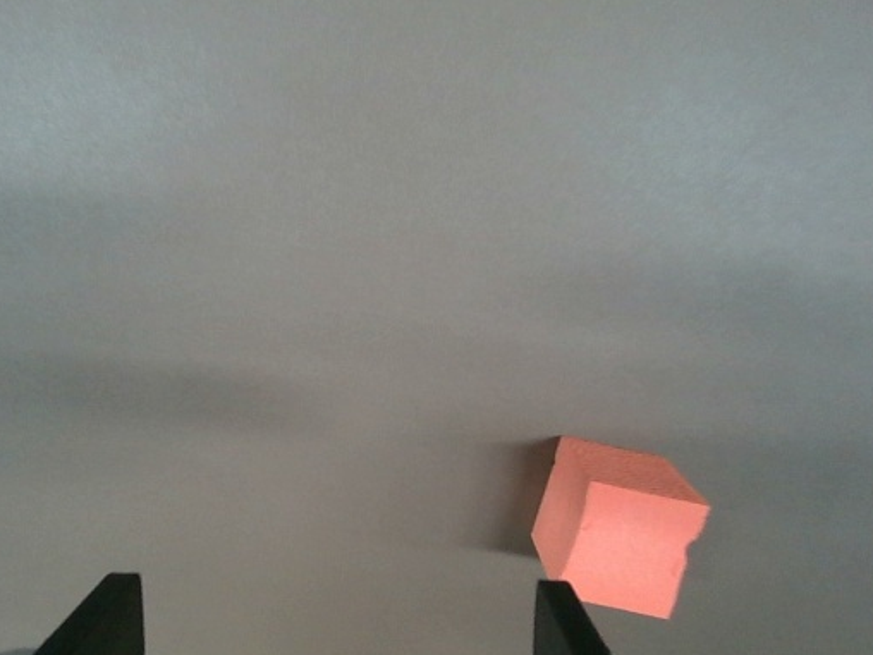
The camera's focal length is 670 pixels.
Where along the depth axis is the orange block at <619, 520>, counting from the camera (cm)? about 30.9cm
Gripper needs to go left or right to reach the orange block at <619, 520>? right
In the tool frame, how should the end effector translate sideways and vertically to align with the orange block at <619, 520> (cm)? right: 12.1cm, down: 2.3cm
